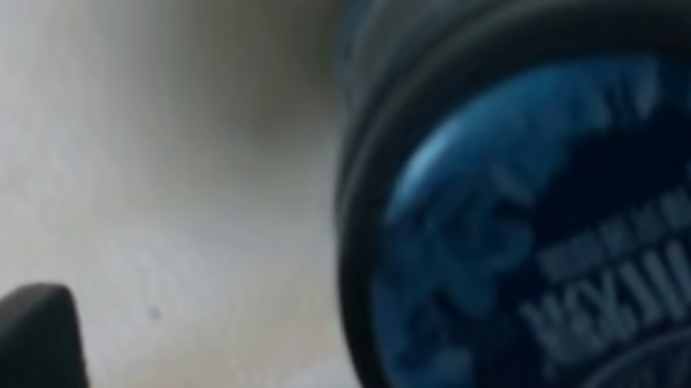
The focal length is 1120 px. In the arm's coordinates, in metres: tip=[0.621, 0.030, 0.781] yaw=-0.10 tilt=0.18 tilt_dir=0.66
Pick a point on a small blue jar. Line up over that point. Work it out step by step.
Small blue jar: at (634, 279)
Going straight down, the gripper lands at: (445, 192)
Gap right in the picture: about 0.005 m
Gap up in the picture: about 0.025 m (measured parallel to the ground, though from here the point appears below the landing spot)
Picture right, in the arm's axes = (cos(yaw), sin(yaw)) = (cos(-0.10), sin(-0.10)) = (0.995, -0.100)
Picture up, in the arm's axes = (-sin(yaw), cos(yaw)) = (0.100, 0.995)
Move = gap right * picture right + gap up * picture up = 0.005 * (0.995, -0.100) + 0.025 * (0.100, 0.995) = (0.007, 0.024) m
Target = tip + move = (0.621, 0.030) + (0.007, 0.024) = (0.628, 0.054) m
Distance to move = sqrt(0.007^2 + 0.024^2) = 0.025 m
Lined up already (within 0.02 m)? 0.025 >= 0.02, so no
